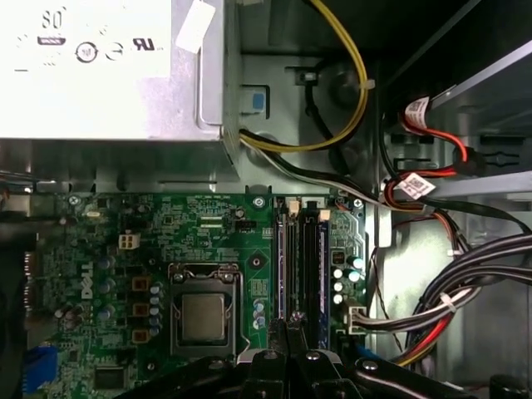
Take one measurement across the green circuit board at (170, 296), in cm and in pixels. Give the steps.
Real span: about 16.3 cm
Endpoints: (43, 296), (271, 296)
Span in pixels = 271 - 43 = 228 px
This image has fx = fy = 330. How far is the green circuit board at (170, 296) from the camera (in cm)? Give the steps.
Depth = focal length * real span / span in pixels = 330 * 16.3 / 228 = 23.6 cm
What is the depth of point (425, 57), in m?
0.192
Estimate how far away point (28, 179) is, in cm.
21.4
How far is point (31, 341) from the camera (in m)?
0.215
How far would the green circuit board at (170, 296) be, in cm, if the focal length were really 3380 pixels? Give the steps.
Depth = focal length * real span / span in pixels = 3380 * 16.3 / 228 = 241.6 cm
